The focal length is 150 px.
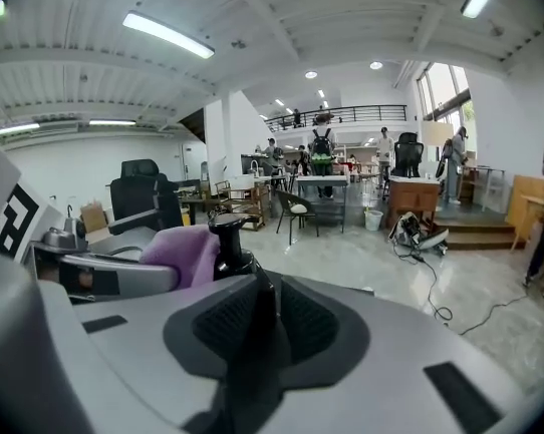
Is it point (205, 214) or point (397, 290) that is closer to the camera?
point (397, 290)

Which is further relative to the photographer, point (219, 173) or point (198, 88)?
point (219, 173)

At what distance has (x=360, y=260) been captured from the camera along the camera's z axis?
1.460m

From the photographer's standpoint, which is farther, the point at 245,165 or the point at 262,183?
the point at 245,165

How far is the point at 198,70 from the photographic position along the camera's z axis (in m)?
1.899

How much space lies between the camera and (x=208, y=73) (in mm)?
2056

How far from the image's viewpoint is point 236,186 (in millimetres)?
2289

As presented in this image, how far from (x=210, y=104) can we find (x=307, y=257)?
4.092 meters

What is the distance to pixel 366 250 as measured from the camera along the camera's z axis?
1.605 metres

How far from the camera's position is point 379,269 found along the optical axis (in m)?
1.271

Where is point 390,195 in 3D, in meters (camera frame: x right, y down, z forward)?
(1.650, -0.261, 1.785)

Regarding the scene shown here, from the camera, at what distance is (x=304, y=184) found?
217.8 centimetres

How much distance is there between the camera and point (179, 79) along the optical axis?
184.4 cm

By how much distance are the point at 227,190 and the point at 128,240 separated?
202.9 centimetres

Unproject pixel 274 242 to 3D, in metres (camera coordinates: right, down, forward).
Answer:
(0.034, 0.336, 2.018)

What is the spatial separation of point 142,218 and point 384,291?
5.018ft

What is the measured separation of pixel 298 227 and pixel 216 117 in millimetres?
3414

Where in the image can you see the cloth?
(186, 251)

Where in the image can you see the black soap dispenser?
(230,247)
